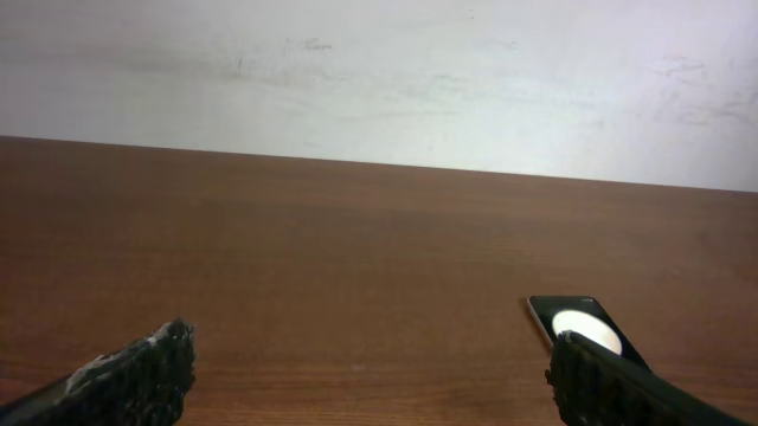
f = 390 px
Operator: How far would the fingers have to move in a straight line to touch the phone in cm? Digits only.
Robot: 31.8
